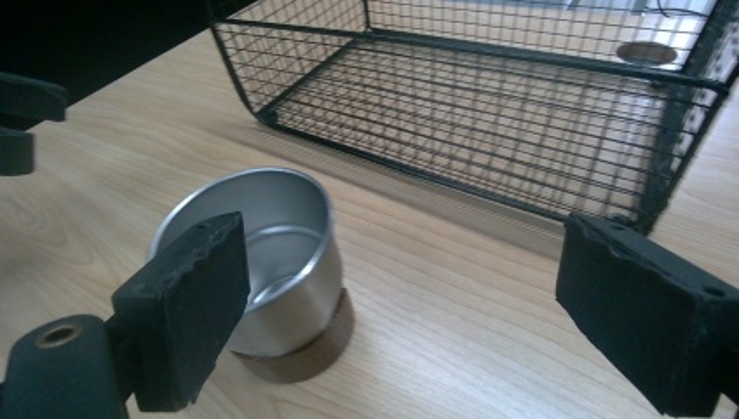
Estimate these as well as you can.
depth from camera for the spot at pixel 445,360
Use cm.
roughly 19.3 cm
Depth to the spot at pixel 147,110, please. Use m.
roughly 0.417 m
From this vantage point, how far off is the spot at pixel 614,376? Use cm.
roughly 17.7 cm
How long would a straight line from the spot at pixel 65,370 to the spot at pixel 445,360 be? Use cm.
roughly 17.3 cm
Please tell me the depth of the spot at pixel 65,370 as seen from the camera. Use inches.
roughly 1.9 in
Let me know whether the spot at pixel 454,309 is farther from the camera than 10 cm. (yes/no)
yes
